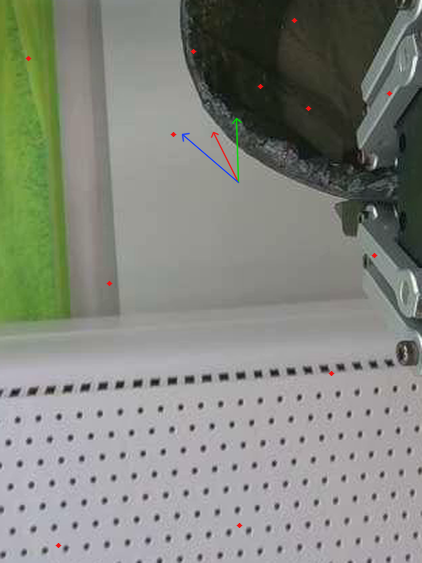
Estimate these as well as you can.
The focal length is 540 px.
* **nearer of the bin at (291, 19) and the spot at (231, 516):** bin at (291, 19)
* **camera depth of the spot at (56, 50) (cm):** 92.0
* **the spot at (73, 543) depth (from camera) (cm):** 44.3
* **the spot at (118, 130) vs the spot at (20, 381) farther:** spot at (118, 130)
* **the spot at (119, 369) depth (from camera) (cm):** 45.0
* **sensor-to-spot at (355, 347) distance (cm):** 46.0
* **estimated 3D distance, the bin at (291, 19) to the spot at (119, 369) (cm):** 30.2
